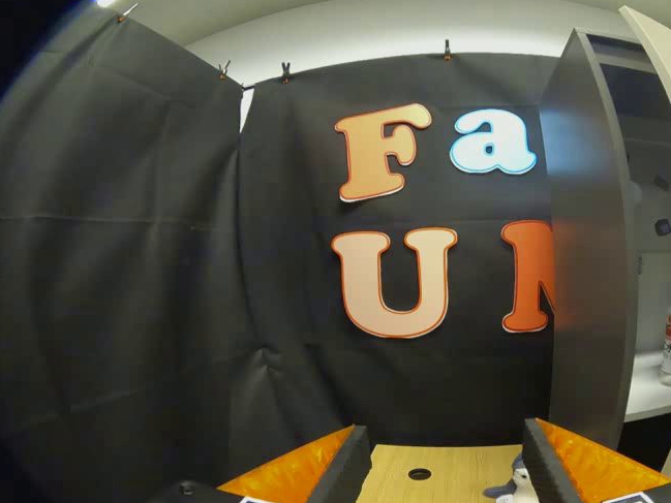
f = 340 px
how about the spot at <312, 357>, is it farther than 40 cm from the camera
Yes
How far does the spot at <599, 128> lie from the point of view of this shot in centimeters?
30.0
How far into the scene is the spot at <415, 75>, counting from the camera in centimeters?
91.3
So which is further, the spot at <483, 57> or the spot at <630, 67>?
spot at <483, 57>
